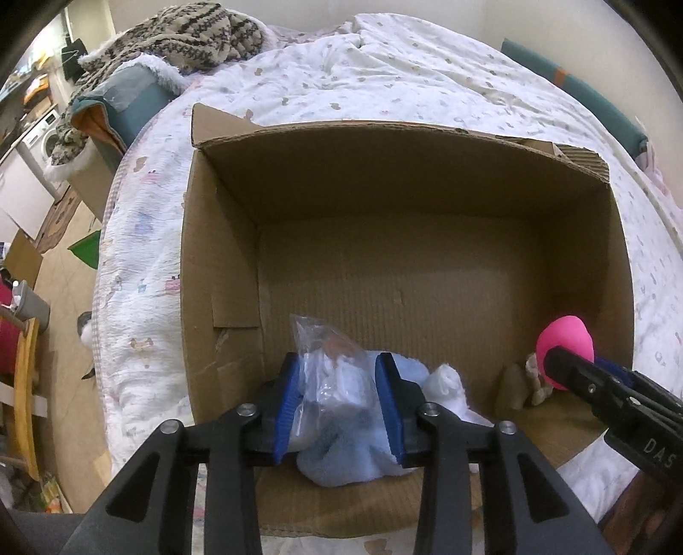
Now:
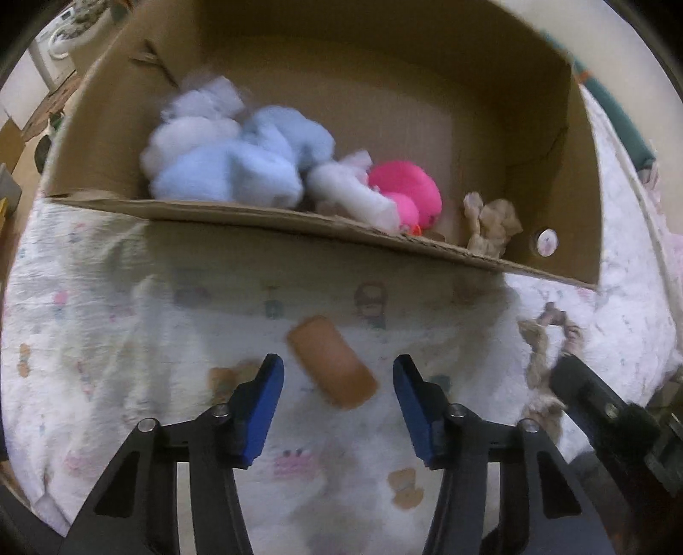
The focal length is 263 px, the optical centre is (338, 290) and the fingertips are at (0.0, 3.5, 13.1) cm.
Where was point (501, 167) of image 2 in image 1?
[549, 300]
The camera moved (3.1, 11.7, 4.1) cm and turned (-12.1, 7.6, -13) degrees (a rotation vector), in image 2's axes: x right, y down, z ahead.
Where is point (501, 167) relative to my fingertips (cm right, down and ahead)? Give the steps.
In image 1: (549, 300)
Lens distortion: too large to triangulate
Depth ≈ 18.2 cm
Right of the camera ≈ 14.5 cm
Down from the camera ≈ -10.9 cm
From the fingertips = (right, down, depth) − fingertips = (14.5, -10.9, 18.2) − (0.0, 3.5, 13.1) = (14.5, -14.4, 5.1) cm
Is that point where the fingertips would close? no
